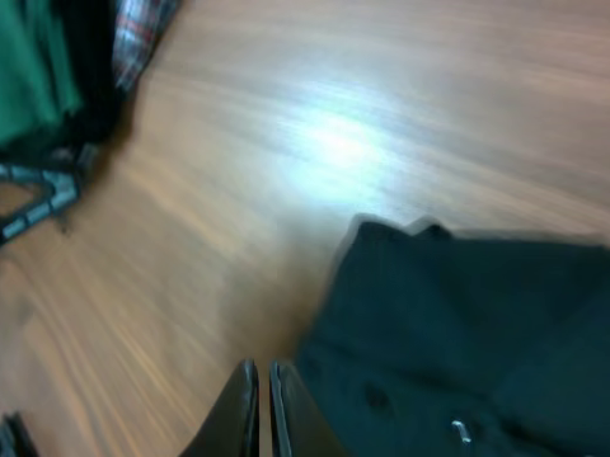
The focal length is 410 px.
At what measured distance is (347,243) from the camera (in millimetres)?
306

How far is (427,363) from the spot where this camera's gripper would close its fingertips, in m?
0.201

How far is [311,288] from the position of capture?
0.316 metres

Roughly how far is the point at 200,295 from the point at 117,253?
0.139 metres

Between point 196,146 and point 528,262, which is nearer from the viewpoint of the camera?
point 528,262

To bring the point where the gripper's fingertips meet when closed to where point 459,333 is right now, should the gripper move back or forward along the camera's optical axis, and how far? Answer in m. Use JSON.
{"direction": "forward", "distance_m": 0.166}

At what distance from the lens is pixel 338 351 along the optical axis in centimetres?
29.8

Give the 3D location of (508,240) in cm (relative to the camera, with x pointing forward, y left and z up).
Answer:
(25.4, -12.1, -0.7)

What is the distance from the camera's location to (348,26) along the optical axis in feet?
1.093

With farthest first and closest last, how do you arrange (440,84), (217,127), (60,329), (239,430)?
(60,329)
(217,127)
(440,84)
(239,430)

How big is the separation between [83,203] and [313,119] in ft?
1.093

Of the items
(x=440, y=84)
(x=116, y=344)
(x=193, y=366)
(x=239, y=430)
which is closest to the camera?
(x=239, y=430)

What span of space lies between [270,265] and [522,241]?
0.593 feet

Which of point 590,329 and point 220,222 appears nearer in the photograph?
point 590,329

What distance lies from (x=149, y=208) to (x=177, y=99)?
121 millimetres

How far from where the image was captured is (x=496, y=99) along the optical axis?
0.269 metres

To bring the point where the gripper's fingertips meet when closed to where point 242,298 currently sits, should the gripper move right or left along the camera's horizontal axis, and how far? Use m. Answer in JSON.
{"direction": "left", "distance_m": 0.046}

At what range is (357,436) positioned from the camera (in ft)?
0.938

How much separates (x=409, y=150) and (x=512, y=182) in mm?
68

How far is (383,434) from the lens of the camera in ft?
0.912

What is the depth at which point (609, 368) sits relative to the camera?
0.743 ft

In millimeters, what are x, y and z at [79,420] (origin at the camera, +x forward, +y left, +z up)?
(441, 253, -216)

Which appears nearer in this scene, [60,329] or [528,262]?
[528,262]

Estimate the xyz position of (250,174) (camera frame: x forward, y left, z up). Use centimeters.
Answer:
(36.3, 4.8, 4.8)

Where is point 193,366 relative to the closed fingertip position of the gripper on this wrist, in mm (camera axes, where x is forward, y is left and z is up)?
(271, 93, -90)

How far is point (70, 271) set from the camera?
0.490 metres

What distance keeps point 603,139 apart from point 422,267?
0.121 metres
